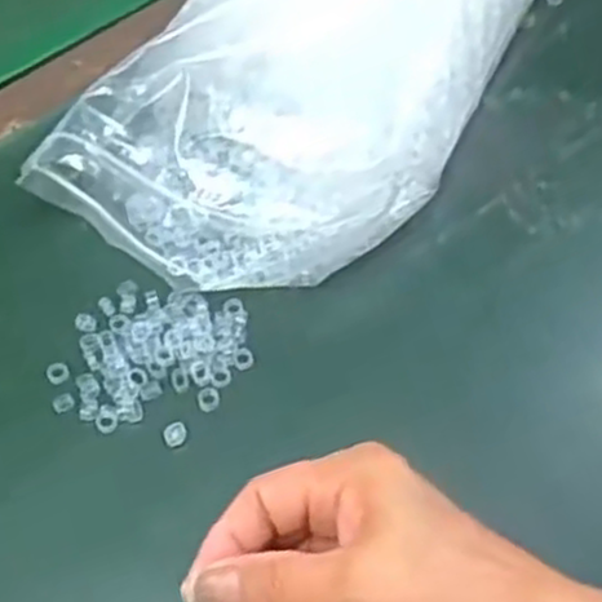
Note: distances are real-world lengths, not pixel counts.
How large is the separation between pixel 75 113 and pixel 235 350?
0.449 ft

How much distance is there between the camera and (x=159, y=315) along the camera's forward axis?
44.4 centimetres

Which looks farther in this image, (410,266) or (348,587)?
(410,266)

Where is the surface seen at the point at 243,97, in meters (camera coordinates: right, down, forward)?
(-0.030, -0.107, 0.495)

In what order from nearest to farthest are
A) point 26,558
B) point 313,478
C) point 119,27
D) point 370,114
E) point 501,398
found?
point 313,478 < point 26,558 < point 501,398 < point 370,114 < point 119,27

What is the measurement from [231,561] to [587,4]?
16.27 inches

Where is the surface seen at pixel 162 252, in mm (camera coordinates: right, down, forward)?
(-68, -24, 462)

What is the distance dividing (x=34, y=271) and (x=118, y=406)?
0.087 meters

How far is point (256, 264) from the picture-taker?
1.494 ft

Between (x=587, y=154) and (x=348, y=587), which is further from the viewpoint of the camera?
(x=587, y=154)

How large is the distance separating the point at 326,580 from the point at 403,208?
0.729 feet

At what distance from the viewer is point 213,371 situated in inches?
17.00

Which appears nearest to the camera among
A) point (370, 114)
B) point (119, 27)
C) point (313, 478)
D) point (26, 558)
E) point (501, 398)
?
point (313, 478)

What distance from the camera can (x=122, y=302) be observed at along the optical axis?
44.8 centimetres

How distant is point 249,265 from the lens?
0.455 meters

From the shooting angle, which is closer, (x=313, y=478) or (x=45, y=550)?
(x=313, y=478)

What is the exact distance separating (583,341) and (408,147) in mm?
124

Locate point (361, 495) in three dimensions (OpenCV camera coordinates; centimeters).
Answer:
(1.9, 6.3, 31.1)

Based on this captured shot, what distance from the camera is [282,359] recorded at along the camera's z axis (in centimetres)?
44.0

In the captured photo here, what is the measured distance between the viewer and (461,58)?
48.2 centimetres

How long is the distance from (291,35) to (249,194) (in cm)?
9.0

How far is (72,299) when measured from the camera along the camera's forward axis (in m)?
0.449

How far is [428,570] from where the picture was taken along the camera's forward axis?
0.292 metres
